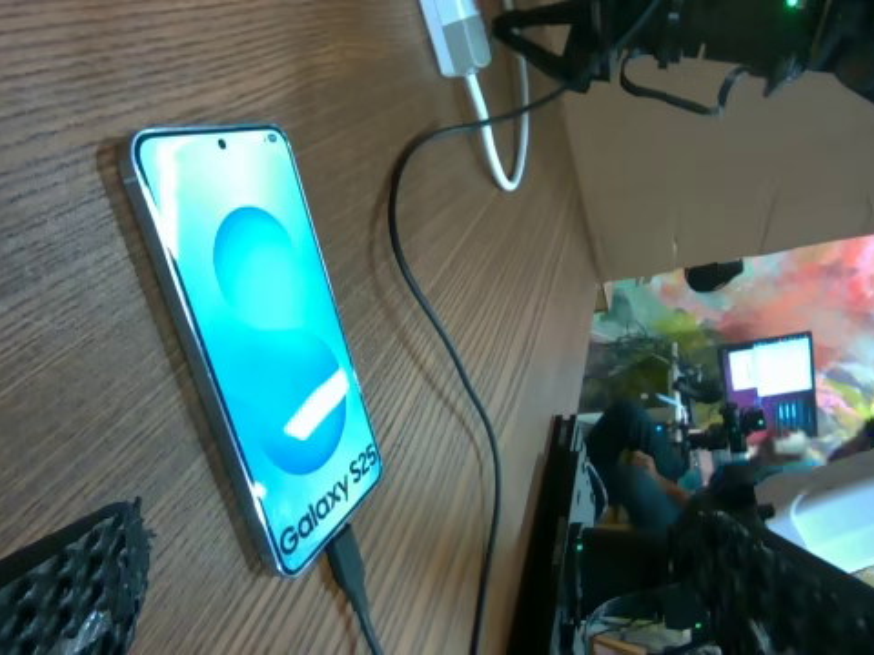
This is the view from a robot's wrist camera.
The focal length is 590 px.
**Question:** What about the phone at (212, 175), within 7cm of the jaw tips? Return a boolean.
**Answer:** False

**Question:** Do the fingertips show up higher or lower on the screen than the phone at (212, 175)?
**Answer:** Lower

